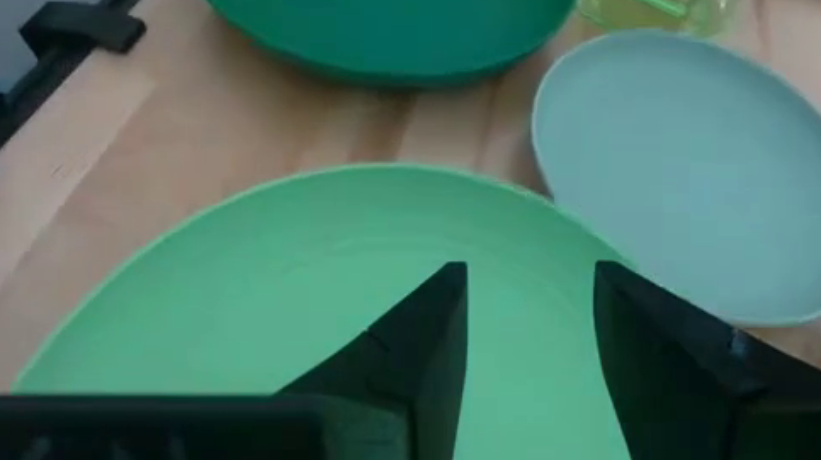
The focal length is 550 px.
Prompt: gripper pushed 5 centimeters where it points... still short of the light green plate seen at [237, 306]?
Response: yes

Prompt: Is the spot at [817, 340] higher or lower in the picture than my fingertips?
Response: lower

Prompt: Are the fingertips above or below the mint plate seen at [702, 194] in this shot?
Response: below

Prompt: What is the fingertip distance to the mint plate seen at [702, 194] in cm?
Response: 23.1 centimeters

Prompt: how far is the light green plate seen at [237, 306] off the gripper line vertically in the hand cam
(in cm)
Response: 6.2 centimeters down

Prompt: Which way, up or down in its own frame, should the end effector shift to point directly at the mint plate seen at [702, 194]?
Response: down

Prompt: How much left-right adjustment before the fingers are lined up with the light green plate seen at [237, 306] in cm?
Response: 10.3 centimeters left

